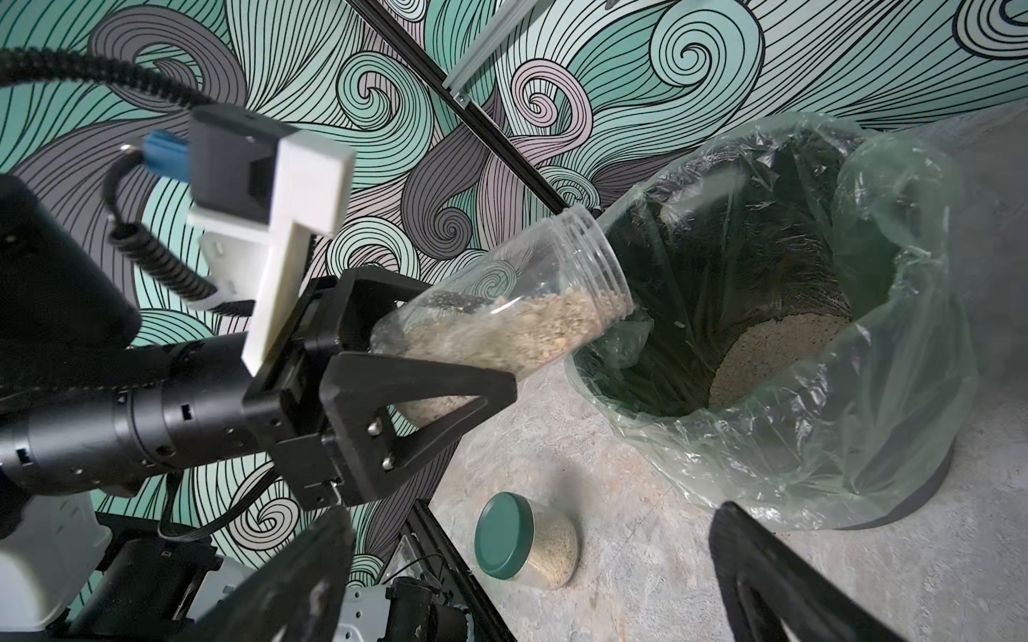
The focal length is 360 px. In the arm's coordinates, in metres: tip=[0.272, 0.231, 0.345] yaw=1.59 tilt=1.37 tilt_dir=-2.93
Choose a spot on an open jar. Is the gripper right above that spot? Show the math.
Open jar: pixel (517, 289)
Spot straight below the gripper: below the picture
Offset right in the picture ~ -0.007 m
Offset up in the picture ~ 0.098 m
Picture right, in the arm's axes = (cos(yaw), sin(yaw)) = (cos(1.59), sin(1.59)) = (-0.019, 1.000)
Picture up, in the arm's axes = (-sin(yaw), cos(yaw)) = (-1.000, -0.019)
Move = offset right * picture right + offset up * picture up = -0.007 * (-0.019, 1.000) + 0.098 * (-1.000, -0.019) = (-0.098, -0.009) m
Goal = tip + move = (0.272, 0.231) + (-0.098, -0.009) = (0.174, 0.222) m
Distance to move = sqrt((-0.098)**2 + (-0.009)**2) = 0.098 m
Lined up (within 0.02 m)? 0.098 >= 0.02, so no
